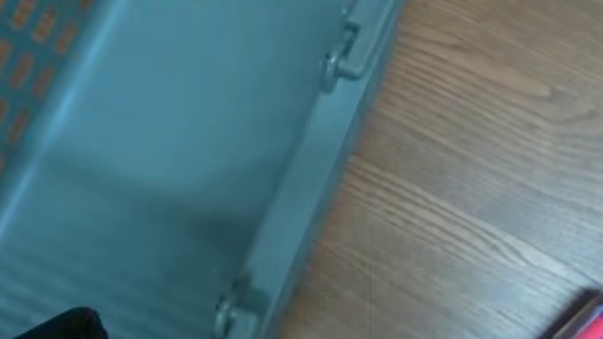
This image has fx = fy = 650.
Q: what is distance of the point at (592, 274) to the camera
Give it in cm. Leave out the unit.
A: 46.8
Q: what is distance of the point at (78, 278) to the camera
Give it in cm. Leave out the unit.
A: 52.0
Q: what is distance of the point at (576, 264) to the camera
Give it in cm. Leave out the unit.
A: 47.2
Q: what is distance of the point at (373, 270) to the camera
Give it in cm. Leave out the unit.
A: 50.2
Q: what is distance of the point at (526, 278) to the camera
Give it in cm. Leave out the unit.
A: 47.8
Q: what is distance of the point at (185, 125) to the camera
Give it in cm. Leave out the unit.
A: 52.3
